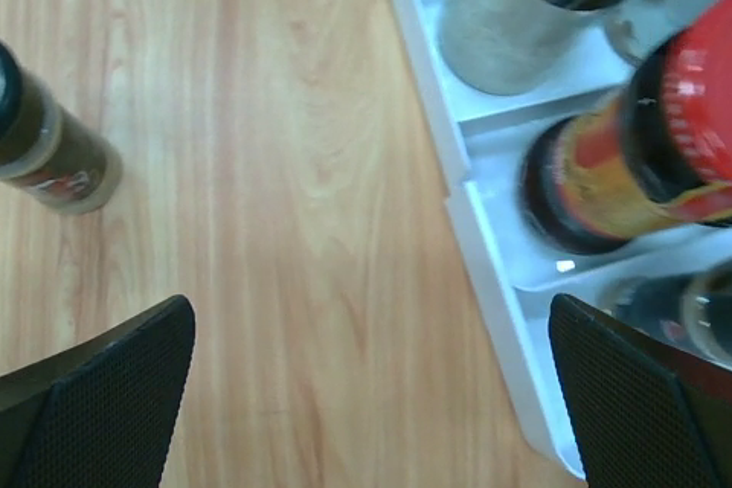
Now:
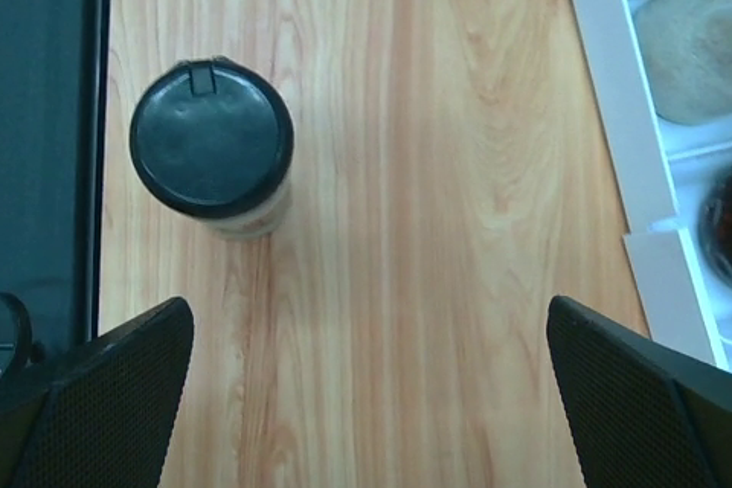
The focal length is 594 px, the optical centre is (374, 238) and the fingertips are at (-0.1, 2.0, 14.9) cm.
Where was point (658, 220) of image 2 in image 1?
[460, 180]
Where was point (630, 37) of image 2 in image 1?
[417, 12]
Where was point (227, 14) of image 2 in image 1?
[63, 14]
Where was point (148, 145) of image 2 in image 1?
out of view
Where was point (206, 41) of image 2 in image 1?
[43, 39]
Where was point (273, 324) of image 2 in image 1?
[104, 291]
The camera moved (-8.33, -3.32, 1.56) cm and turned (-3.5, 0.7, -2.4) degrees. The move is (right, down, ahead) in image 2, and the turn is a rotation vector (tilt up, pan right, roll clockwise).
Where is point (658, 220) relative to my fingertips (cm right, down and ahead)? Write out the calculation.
In image 1: (460, 180)
Lens distortion: small
With the camera's turn undone = (460, 180) rotated by (3.5, -0.7, 2.4) degrees = (456, 147)
Parallax in x = 456 - 658 = -202 px
Pixels from centre = 456 - 374 = 82 px
Depth = (focal length × move right - pixels from centre × move ahead) / parallax = (594 × (-8.33) - 82 × 1.56) / (-202) = (-4948.02 - 127.92) / (-202) = -5075.94 / (-202) = 25.1 cm
Right of the camera = (x - centre x) × depth / focal length = (658 - 374) × 25.1 / 594 = 12.0 cm
Down from the camera = (y - centre y) × depth / focal length = (220 - 238) × 25.1 / 594 = -0.8 cm
Offset = (right, down, depth) - fingertips = (12.0, -0.8, 25.1) - (-0.1, 2.0, 14.9) = (12.1, -2.8, 10.2) cm
Is that point where the fingertips would close? no
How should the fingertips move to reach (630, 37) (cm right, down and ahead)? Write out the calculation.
In image 1: (417, 12)
Lens distortion: small
With the camera's turn undone = (417, 12) rotated by (3.5, -0.7, 2.4) degrees = (421, -28)
Parallax in x = 421 - 630 = -209 px
Pixels from centre = 421 - 374 = 47 px
Depth = (focal length × move right - pixels from centre × move ahead) / parallax = (594 × (-8.33) - 47 × 1.56) / (-209) = (-4948.02 - 73.32) / (-209) = -5021.34 / (-209) = 24.0 cm
Right of the camera ≈ 10.5 cm
Down from the camera ≈ -8.2 cm
Offset = (right, down, depth) - fingertips = (10.5, -8.2, 24.0) - (-0.1, 2.0, 14.9) = (10.6, -10.2, 9.1) cm
Is that point where the fingertips would close? no
